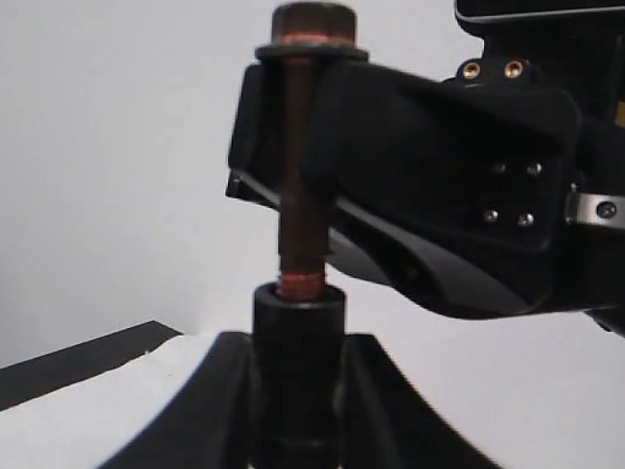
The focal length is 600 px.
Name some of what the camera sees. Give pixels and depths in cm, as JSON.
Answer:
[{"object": "bolt", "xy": [303, 229], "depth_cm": 10.8}, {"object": "short black sleeve", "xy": [297, 363], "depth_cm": 10.5}]

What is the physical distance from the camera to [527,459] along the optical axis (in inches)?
25.57

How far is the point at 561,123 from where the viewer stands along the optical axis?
0.427 ft

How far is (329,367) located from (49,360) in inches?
26.45

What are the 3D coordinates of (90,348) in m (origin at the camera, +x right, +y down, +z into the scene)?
(-0.271, 0.139, 0.736)

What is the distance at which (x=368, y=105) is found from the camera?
0.348 feet

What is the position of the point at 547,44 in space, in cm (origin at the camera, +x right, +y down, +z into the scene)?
(7.2, -5.9, 19.0)

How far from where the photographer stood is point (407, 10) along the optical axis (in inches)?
24.53

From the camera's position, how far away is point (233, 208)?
76.4 centimetres

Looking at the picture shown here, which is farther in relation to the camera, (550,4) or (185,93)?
(185,93)

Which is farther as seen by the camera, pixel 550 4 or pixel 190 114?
pixel 190 114

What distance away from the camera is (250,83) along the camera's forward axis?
11.1 cm

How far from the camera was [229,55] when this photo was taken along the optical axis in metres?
0.734

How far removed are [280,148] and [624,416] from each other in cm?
60.5

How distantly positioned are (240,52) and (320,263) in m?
0.665

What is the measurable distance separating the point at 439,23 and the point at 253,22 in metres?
0.227

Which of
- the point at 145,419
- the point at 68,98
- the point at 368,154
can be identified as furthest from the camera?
the point at 68,98

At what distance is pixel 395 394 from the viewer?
93 millimetres
